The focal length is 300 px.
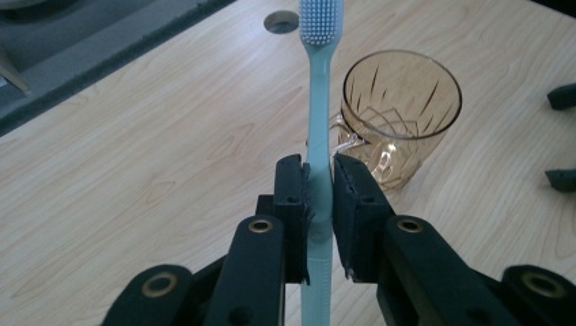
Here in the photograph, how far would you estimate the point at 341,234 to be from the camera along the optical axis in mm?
90

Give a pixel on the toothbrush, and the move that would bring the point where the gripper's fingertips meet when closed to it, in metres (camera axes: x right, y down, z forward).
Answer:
[319, 169], offset (0.001, -0.005, -0.016)

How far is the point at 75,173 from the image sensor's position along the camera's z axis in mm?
300

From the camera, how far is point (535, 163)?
272mm

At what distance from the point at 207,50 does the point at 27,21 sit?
5.576ft

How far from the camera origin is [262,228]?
0.07 meters

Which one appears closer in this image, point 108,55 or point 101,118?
point 101,118

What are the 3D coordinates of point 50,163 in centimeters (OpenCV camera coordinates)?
(-25.0, 0.1, 30.8)

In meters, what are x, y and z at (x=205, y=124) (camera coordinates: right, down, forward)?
(-0.089, -0.042, 0.320)

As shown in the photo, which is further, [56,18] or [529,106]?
[56,18]

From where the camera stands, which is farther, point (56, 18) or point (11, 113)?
point (56, 18)

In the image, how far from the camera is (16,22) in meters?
1.45

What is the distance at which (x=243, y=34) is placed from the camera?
387mm

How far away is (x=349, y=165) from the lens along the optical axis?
0.322ft

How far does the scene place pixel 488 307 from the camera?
0.05 m

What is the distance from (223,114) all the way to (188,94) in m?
0.06

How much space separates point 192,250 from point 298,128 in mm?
156

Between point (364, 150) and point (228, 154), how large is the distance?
148 mm

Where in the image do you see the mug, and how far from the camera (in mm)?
(398, 116), 263 mm
